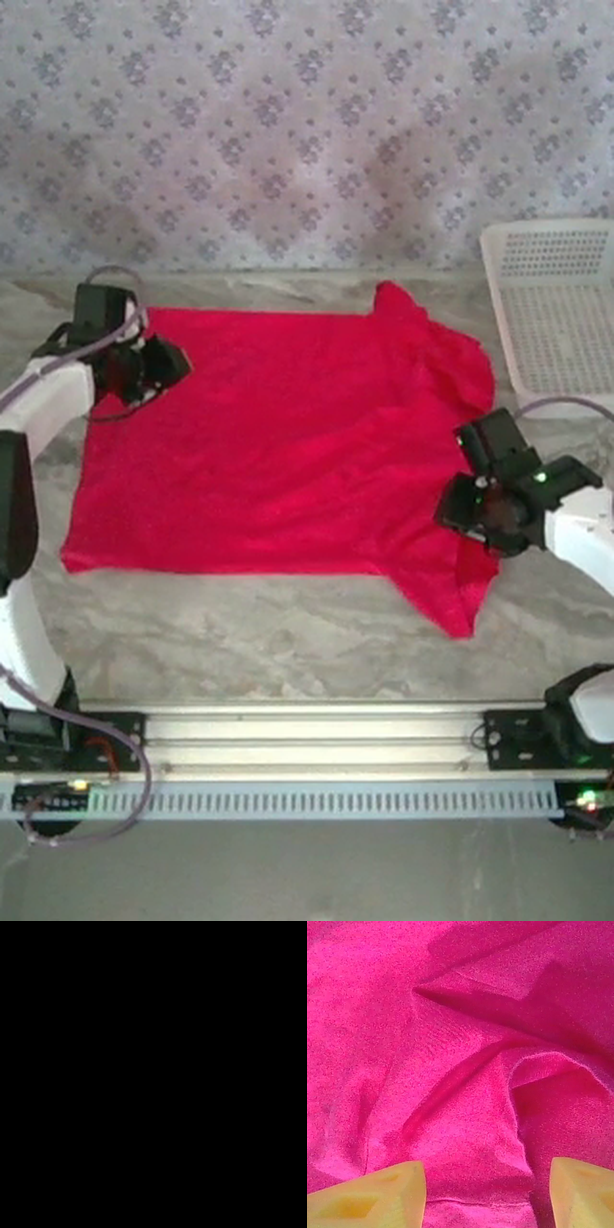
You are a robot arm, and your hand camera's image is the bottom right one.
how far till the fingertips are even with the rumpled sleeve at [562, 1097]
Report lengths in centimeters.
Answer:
6.2 centimeters
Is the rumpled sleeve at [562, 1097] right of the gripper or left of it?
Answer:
right
